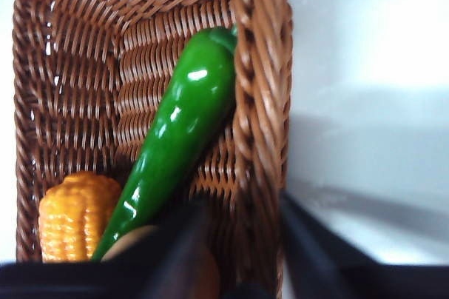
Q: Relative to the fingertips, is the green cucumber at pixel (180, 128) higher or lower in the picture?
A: The green cucumber at pixel (180, 128) is higher in the picture.
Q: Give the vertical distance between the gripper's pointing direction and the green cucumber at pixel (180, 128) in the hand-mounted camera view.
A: 1.7 cm up relative to the gripper axis.
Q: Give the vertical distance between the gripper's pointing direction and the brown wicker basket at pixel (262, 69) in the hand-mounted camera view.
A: 5.3 cm up relative to the gripper axis.
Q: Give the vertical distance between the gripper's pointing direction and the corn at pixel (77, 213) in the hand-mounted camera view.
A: 4.1 cm down relative to the gripper axis.
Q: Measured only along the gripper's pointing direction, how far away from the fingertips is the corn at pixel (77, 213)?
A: Estimated 5.0 cm.
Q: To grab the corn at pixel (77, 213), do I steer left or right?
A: Left, judging by the image.
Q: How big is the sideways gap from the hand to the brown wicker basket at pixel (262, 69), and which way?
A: Just about 0.7 cm to the right.
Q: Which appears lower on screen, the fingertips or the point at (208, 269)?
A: The point at (208, 269) is lower in the shot.
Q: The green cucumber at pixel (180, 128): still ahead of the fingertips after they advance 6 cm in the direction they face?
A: no
